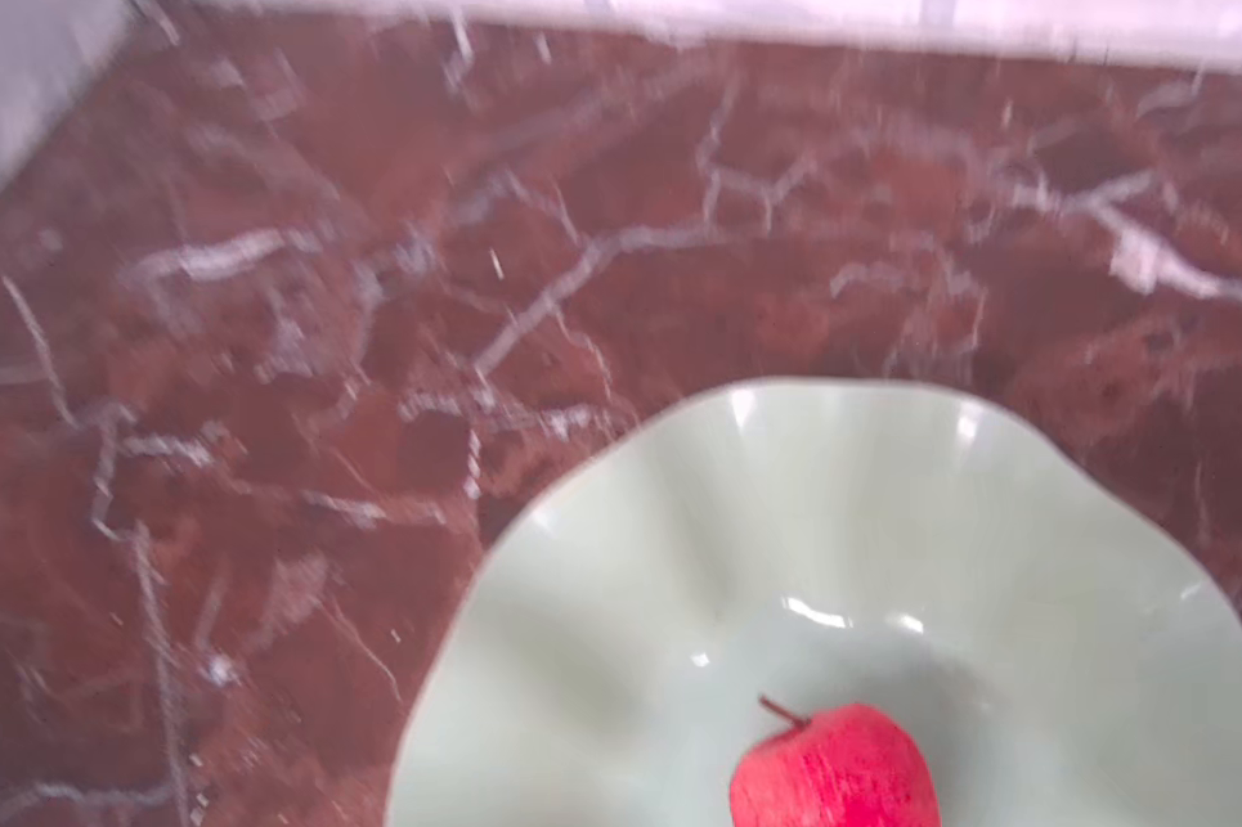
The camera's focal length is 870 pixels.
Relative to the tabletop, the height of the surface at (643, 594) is 32 mm.
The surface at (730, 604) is 15 mm above the tabletop.
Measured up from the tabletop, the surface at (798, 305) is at 0 mm.
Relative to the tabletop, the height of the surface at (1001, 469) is 58 mm.
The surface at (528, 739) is 41 mm above the tabletop.
